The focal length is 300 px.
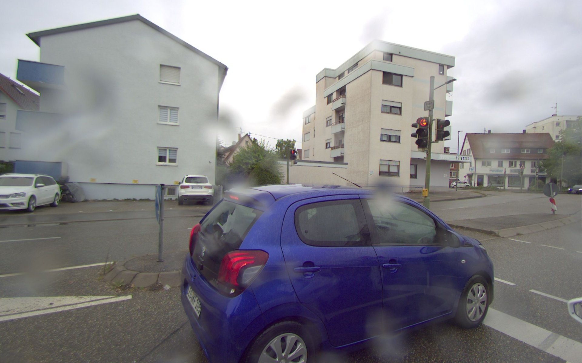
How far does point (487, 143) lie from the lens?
68.3 m

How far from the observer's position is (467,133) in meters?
72.5

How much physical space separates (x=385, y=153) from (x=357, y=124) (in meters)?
4.13

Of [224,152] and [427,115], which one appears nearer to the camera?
[427,115]

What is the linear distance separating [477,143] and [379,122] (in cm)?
5324

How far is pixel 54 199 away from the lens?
14.2m

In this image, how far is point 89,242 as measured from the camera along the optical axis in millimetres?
18378

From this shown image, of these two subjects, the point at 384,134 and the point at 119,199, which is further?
the point at 384,134

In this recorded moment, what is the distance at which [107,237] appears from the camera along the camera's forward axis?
1865 centimetres

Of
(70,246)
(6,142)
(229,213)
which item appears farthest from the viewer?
(6,142)

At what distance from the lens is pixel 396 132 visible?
3054cm

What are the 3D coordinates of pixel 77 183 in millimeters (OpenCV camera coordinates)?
(-12707, 9, 17591)

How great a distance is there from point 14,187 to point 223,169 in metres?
23.9

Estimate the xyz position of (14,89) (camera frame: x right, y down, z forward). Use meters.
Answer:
(-30.01, -9.72, 32.11)

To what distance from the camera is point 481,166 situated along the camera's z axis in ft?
223

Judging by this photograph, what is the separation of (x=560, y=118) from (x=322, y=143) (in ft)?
208

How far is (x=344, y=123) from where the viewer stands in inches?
1334

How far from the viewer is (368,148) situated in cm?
2944

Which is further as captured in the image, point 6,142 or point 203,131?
point 6,142

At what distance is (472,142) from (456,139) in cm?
3421

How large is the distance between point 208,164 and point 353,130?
17.2m

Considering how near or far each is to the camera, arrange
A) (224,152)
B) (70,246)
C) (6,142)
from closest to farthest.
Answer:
(70,246) < (6,142) < (224,152)

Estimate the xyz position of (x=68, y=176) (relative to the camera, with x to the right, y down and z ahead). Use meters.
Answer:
(-13.57, -0.40, 18.02)
